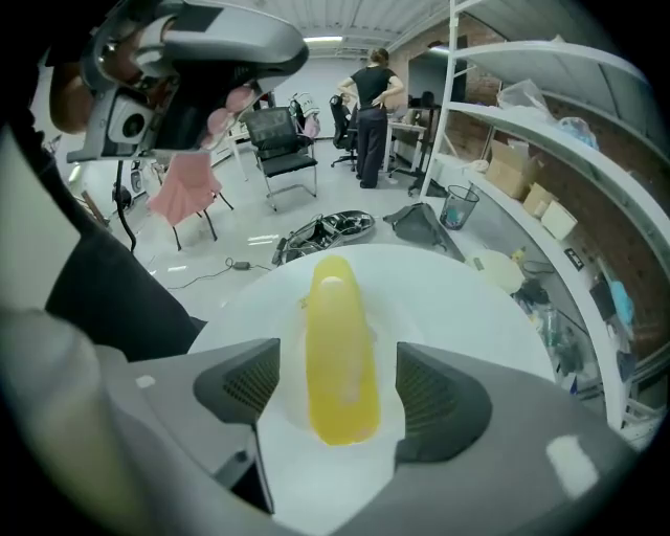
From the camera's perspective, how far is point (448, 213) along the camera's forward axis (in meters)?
0.94

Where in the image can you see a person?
(372,116)

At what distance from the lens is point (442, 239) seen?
44.51 inches

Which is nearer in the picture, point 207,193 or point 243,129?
point 207,193

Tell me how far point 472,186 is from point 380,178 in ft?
3.71

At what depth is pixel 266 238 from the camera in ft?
4.05

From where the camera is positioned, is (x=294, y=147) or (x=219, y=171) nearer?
(x=294, y=147)

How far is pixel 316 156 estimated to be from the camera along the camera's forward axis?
2690mm

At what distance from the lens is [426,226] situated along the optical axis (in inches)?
42.69

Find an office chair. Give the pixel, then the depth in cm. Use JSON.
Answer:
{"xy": [282, 140], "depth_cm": 130.3}

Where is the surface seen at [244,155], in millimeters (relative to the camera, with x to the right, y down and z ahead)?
(-2431, -2899, 3318)

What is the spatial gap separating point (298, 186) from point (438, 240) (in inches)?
64.28

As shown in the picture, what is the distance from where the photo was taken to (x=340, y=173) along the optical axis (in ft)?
6.77

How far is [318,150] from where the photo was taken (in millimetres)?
3058

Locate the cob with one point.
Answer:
(341,355)

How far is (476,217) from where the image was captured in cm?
105.4

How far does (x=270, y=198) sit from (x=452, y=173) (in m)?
2.05

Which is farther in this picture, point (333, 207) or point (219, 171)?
point (219, 171)

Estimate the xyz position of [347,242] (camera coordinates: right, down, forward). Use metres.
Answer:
(0.073, -0.162, 1.106)

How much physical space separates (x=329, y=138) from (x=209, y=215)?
4419 millimetres
